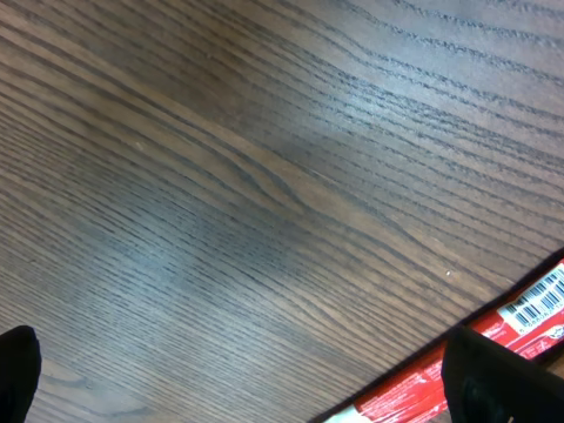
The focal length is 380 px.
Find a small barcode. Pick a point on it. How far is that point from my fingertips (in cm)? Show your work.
Where the fingertips would meet: at (231, 347), depth ≈ 9.5 cm
Small barcode: at (543, 300), depth ≈ 16.5 cm
Ahead = object depth - fingertip depth = 16.5 - 9.5 = 7.0 cm
Right of the fingertips ≈ 13.6 cm
Down from the fingertips ≈ 0.5 cm
Straight-line distance = √(ahead² + right² + down²) = √(7.0² + 13.6² + 0.5²) = 15.3 cm
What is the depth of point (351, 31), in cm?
14.1
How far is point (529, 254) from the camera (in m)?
0.17
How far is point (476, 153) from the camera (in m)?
0.15
